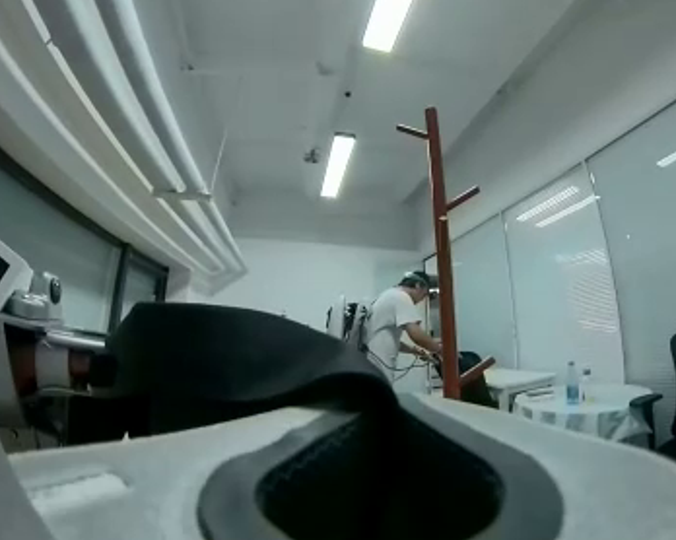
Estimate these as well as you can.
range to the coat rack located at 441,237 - 63 cm
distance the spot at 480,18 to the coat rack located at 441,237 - 230 cm
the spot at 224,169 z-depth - 383 cm
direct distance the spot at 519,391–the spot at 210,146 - 382 cm
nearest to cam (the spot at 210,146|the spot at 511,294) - the spot at 511,294
